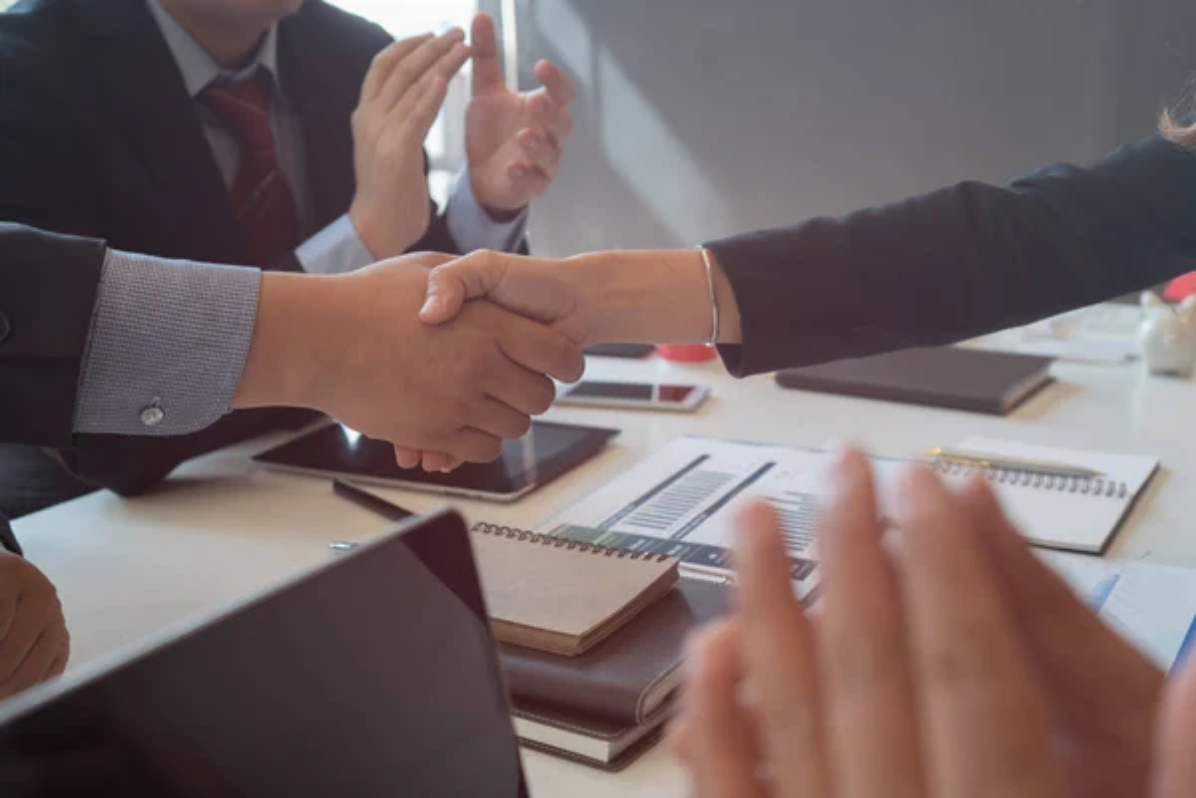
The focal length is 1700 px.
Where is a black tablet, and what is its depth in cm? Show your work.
Position in the image: (463, 481)
Edges: (260, 461), (614, 433)
Apparent size = sqrt((614 - 260)^2 + (461 - 433)^2) = 355 px
Actual size: about 26.3 cm
Depth = focal length * actual size / apparent size = 1700 * 26.3 / 355 = 125.9 cm
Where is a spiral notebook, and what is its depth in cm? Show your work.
Position in the image: (1063, 495)
Edges: (937, 467), (1133, 505)
Apparent size = sqrt((1133 - 937)^2 + (505 - 467)^2) = 200 px
Actual size: about 13.2 cm
Depth = focal length * actual size / apparent size = 1700 * 13.2 / 200 = 112.2 cm
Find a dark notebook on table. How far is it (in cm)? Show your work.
Position in the image: (931, 378)
Edges: (778, 378), (1051, 380)
Apparent size = sqrt((1051 - 778)^2 + (380 - 378)^2) = 273 px
Actual size: about 22.4 cm
Depth = focal length * actual size / apparent size = 1700 * 22.4 / 273 = 139.5 cm
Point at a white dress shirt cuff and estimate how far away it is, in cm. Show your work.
Position in the image: (164, 346)
Edges: (98, 431), (226, 266)
Apparent size = sqrt((226 - 98)^2 + (431 - 266)^2) = 209 px
Actual size: about 13.4 cm
Depth = focal length * actual size / apparent size = 1700 * 13.4 / 209 = 109.0 cm
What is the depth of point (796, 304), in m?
1.201
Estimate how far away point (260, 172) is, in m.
1.539
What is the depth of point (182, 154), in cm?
142.4
